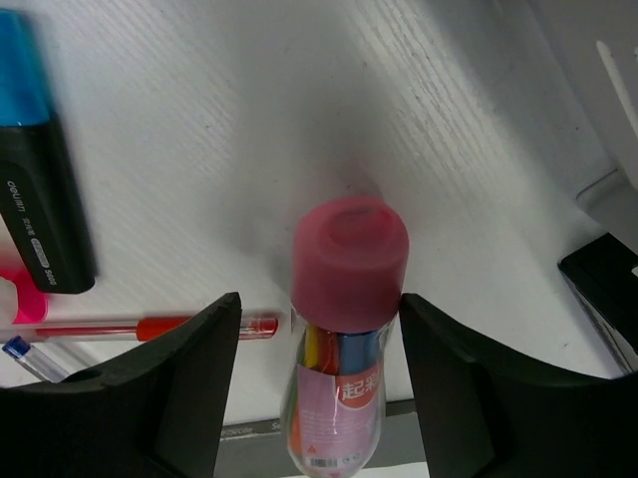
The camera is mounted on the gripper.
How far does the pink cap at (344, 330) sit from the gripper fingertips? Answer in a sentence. The straight-line distance between the gripper tips and the pink cap at (344, 330) is 2 centimeters.
